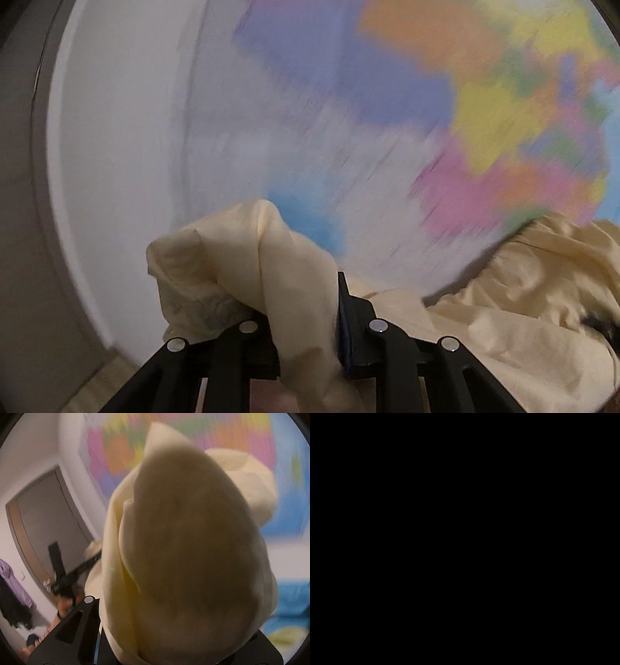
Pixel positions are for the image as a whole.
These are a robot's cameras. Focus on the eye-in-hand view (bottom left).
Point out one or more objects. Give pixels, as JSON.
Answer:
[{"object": "cream garment", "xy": [190, 552]}]

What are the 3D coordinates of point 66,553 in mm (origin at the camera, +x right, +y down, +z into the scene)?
(-863, 149, 925)

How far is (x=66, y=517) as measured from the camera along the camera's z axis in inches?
36.72

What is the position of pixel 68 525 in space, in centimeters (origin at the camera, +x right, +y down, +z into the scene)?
(-85.2, -13.1, 94.3)

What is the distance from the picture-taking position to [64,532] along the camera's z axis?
3.023ft

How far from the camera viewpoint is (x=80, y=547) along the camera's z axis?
3.339ft

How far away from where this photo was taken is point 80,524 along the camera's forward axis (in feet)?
3.337

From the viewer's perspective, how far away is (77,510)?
3.195 ft

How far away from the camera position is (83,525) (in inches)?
40.39

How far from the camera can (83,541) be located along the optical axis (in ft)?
3.391

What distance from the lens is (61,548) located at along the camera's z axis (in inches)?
35.26
